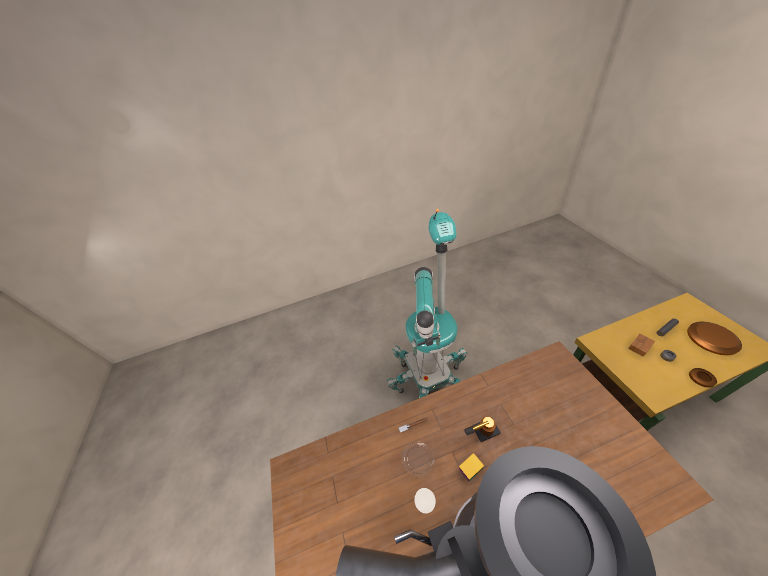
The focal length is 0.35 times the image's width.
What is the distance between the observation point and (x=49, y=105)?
6.194ft

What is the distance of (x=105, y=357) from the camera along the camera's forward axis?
10.648 ft

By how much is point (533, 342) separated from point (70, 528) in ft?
13.453

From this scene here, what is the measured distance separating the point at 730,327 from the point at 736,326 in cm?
4.0

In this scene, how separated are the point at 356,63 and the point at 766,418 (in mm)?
4036

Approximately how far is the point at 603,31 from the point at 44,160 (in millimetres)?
4760

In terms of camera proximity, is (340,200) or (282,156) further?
(340,200)

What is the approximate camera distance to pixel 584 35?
106.24 inches

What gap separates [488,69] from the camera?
8.584 feet

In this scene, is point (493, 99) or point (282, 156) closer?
point (282, 156)

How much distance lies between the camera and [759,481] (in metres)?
1.873

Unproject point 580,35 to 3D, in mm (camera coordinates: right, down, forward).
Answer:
(1819, -2337, 2687)

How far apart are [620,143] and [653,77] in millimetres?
587

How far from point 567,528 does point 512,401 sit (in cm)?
104.0

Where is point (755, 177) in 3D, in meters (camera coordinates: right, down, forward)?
(2.865, -0.852, 2.239)

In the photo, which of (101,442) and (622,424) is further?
(101,442)

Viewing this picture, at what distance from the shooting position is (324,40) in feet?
6.968

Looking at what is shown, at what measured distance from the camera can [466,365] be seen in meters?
2.718

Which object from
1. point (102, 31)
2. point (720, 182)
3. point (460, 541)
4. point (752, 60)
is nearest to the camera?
point (460, 541)

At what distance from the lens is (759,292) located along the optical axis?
243.1cm

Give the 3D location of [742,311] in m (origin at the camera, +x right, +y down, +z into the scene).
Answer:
(3.181, 0.209, 2.576)

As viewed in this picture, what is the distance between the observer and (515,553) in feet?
2.106

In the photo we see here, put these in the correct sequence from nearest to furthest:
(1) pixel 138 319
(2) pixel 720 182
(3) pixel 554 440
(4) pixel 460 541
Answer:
(4) pixel 460 541
(3) pixel 554 440
(2) pixel 720 182
(1) pixel 138 319
